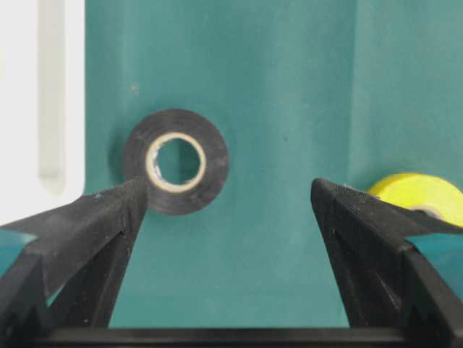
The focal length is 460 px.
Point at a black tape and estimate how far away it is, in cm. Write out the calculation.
Position in the image: (210, 163)
Edge pixels: (176, 109), (176, 214)
Size in the image = 214 - 109 = 105 px
Actual size ≈ 6.5 cm
Distance = focal length * actual size / size in the image = 460 * 6.5 / 105 = 28.5 cm
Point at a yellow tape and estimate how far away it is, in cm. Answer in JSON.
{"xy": [416, 190], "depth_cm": 29.0}
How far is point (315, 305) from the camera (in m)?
0.313
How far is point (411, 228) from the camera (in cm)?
10.8
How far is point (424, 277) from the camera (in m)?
0.090
